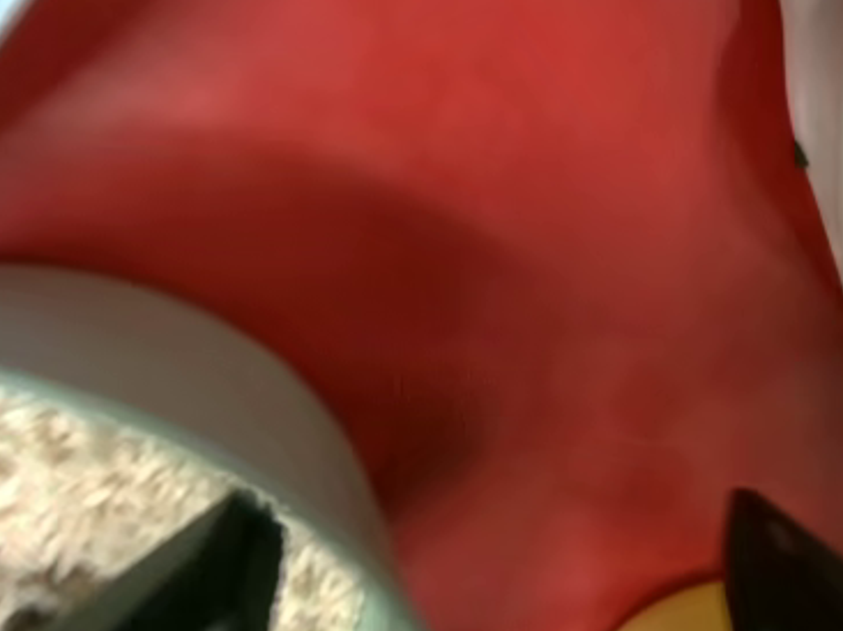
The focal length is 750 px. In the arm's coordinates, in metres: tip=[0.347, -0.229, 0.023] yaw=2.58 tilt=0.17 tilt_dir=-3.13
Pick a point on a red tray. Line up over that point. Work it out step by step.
Red tray: at (374, 102)
Going straight down, the gripper lands at: (470, 404)
Offset right in the image ≈ -0.013 m
Offset up in the image ≈ 0.049 m
Image right, in the arm's axes = (cos(yaw), sin(yaw)) = (cos(2.58), sin(2.58)) = (-0.846, 0.533)
Image up, in the arm's axes = (-sin(yaw), cos(yaw)) = (-0.533, -0.846)
Move = offset right × image right + offset up × image up = -0.013 × (-0.846, 0.533) + 0.049 × (-0.533, -0.846) = (-0.015, -0.048) m
New position = tip + move = (0.347, -0.229) + (-0.015, -0.048) = (0.332, -0.277) m
Length of the move = √((-0.015)² + (-0.048)²) = 0.050 m
Lined up already (within 0.02 m)? 0.050 ≥ 0.02, so no
